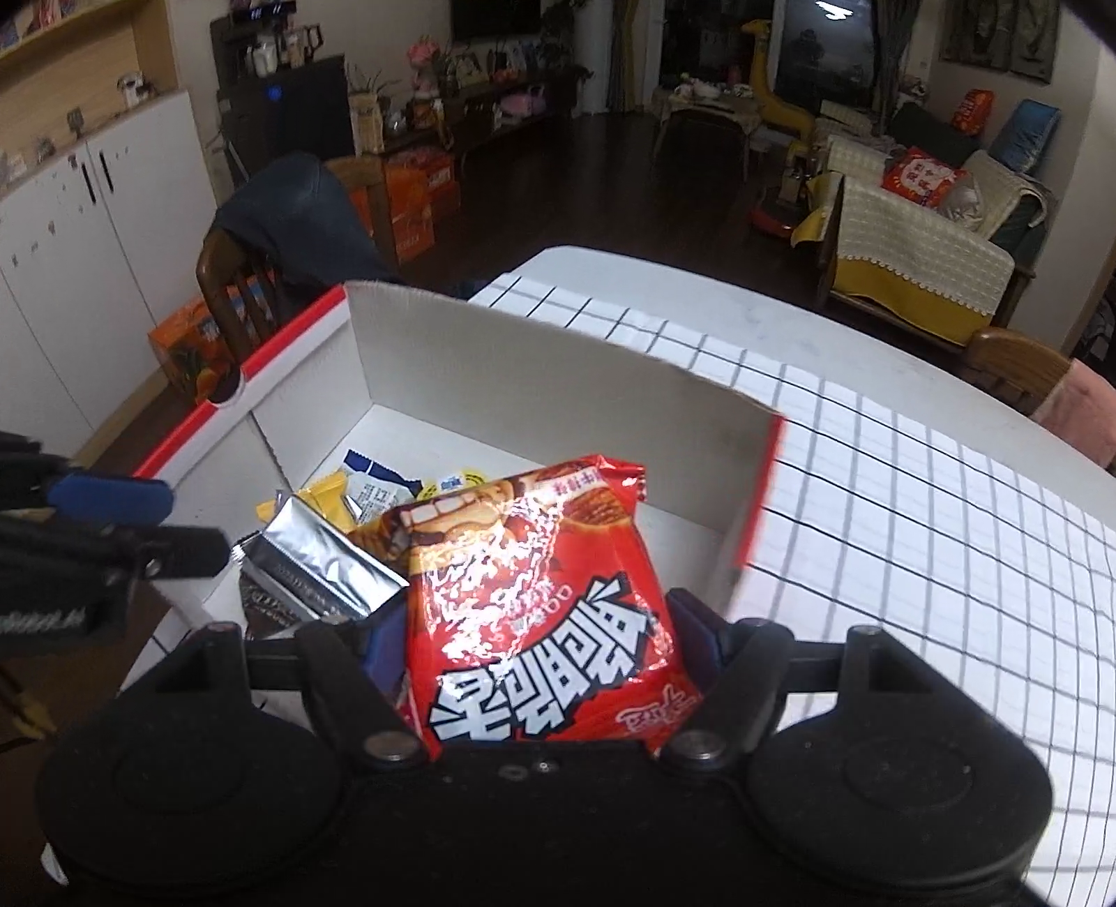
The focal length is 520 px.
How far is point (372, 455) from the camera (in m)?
0.356
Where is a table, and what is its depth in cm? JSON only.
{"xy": [907, 489], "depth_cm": 34.1}
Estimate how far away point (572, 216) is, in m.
2.230
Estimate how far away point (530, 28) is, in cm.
289.9
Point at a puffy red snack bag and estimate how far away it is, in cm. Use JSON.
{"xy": [538, 601], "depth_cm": 12.7}
